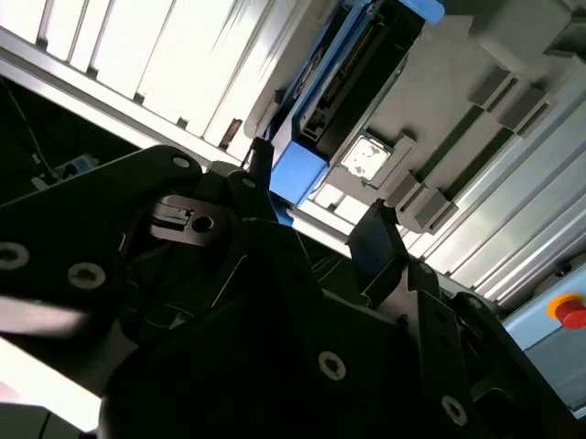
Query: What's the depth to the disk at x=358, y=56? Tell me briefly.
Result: In camera coordinates, the disk at x=358, y=56 has a depth of 0.146m.
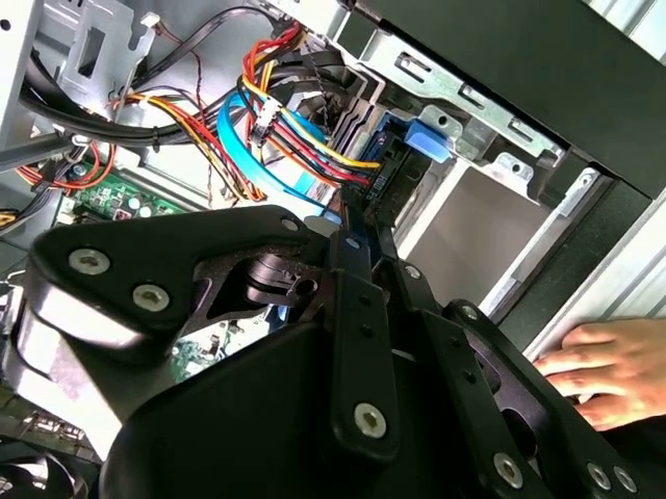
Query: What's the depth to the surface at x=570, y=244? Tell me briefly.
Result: In camera coordinates, the surface at x=570, y=244 has a depth of 0.161m.
